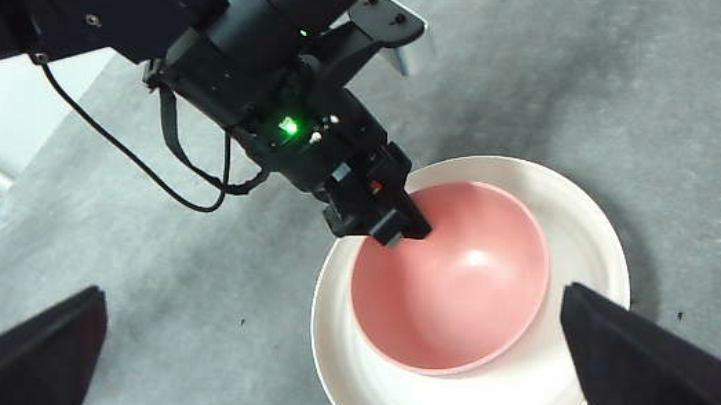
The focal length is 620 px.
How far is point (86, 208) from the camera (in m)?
0.70
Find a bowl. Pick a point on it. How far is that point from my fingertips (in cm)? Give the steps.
Where the fingertips would meet: pixel (338, 304), depth ≈ 12.3 cm
Bowl: pixel (447, 295), depth ≈ 40.4 cm
Ahead = object depth - fingertip depth = 40.4 - 12.3 = 28.1 cm
Right of the fingertips ≈ 7.3 cm
Down from the fingertips ≈ 6.2 cm
Straight-line distance = √(ahead² + right² + down²) = √(28.1² + 7.3² + 6.2²) = 29.7 cm
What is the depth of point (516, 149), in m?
0.45
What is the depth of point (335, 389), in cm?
39.0
